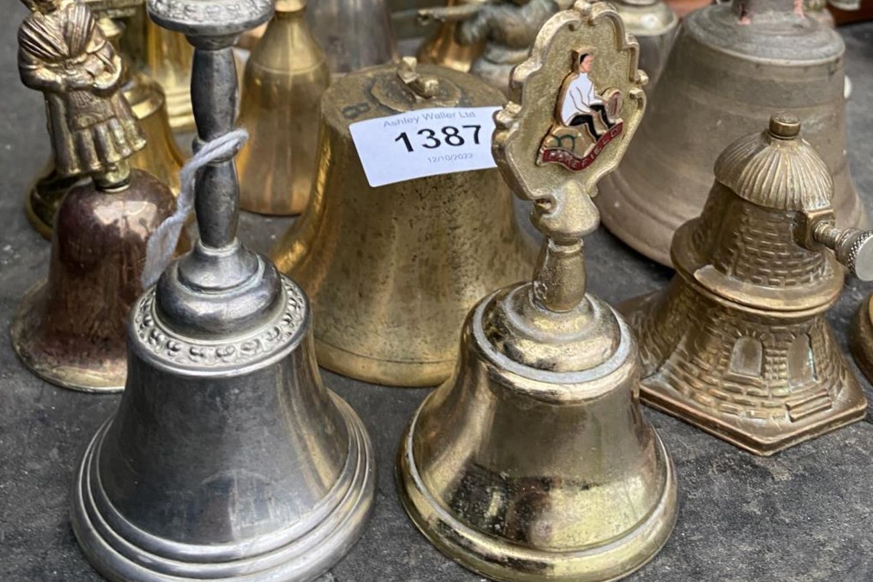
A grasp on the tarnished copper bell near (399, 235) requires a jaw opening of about 7cm.
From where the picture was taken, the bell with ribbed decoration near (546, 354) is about 33cm away.
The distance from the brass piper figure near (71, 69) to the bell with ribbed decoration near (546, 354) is 11cm.
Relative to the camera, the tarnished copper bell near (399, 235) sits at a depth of 38cm.
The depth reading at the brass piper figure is 36cm.
